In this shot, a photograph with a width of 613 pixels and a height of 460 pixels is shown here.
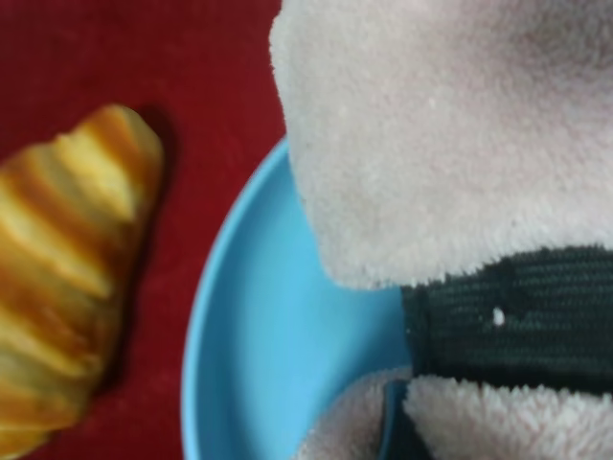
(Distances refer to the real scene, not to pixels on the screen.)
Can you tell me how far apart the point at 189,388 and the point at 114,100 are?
110mm

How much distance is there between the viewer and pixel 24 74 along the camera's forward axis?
8.49 inches

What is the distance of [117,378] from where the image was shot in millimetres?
192

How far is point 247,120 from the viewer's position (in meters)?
0.20

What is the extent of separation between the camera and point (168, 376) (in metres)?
0.19

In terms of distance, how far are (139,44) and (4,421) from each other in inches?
5.22

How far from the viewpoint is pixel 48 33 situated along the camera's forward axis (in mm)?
218

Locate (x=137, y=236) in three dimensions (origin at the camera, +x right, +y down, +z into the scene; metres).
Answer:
(-0.059, 0.000, 0.195)

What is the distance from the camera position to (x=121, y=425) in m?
0.19

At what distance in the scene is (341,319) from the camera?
0.18 metres

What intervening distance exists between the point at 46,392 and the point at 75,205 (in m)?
0.06

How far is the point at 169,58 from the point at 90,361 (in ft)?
0.35

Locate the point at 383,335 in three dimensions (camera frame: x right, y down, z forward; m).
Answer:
(0.022, 0.031, 0.179)

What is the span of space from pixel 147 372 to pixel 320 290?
63 mm

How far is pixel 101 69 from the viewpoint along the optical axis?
0.21 meters

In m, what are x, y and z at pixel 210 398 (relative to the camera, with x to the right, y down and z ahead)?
(-0.029, 0.046, 0.166)

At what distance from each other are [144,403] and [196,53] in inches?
4.80

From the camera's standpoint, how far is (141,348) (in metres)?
0.19
